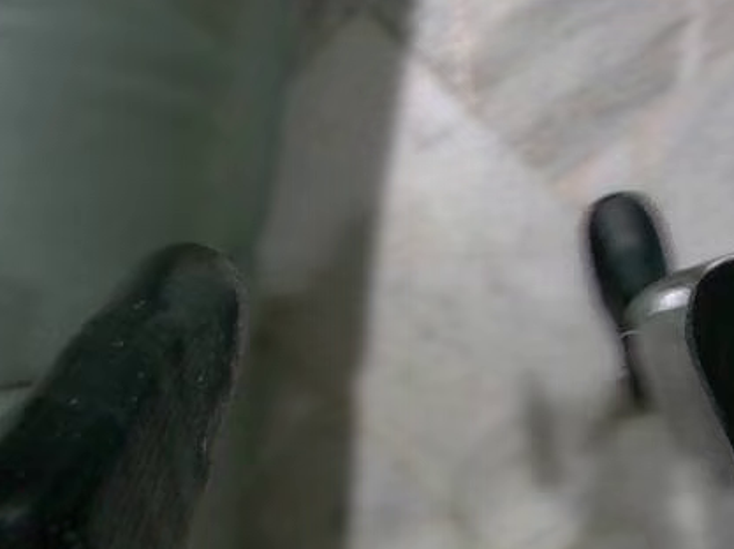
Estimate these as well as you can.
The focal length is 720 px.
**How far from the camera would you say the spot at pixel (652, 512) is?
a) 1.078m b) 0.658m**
b

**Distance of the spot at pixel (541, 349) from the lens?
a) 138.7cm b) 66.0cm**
b

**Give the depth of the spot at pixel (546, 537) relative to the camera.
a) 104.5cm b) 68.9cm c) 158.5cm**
b

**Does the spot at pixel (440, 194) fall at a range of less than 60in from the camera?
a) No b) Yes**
b

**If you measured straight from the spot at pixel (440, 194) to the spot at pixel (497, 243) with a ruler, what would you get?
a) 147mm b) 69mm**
b

